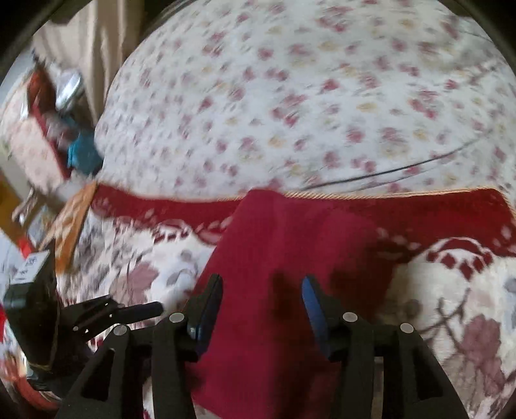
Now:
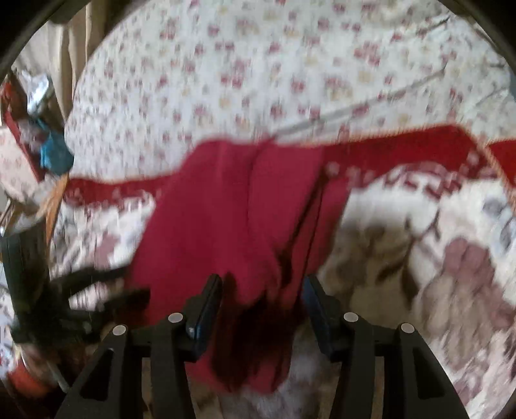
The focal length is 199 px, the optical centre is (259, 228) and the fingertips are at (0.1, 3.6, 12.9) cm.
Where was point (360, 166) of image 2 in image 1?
[406, 232]
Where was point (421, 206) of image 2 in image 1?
[454, 284]
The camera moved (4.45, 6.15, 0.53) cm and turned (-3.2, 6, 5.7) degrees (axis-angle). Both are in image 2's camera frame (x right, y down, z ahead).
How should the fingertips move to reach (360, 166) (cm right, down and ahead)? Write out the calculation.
In image 1: (406, 232)
Lens distortion: too large to triangulate
Depth by eye ~ 25.6 cm
Right of the camera ~ 14.9 cm
Down from the camera ~ -9.2 cm
Offset = (right, down, depth) - fingertips = (14.9, -9.2, 25.6) - (0.1, 3.6, 12.9) = (14.8, -12.8, 12.7) cm
Would closing now pinch that exact spot? no
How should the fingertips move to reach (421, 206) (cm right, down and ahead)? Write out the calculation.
In image 1: (454, 284)
Lens distortion: too large to triangulate
Depth by eye ~ 16.6 cm
Right of the camera ~ 18.1 cm
Down from the camera ~ -2.5 cm
Offset = (right, down, depth) - fingertips = (18.1, -2.5, 16.6) - (0.1, 3.6, 12.9) = (18.0, -6.1, 3.7) cm
Would closing now pinch that exact spot? no
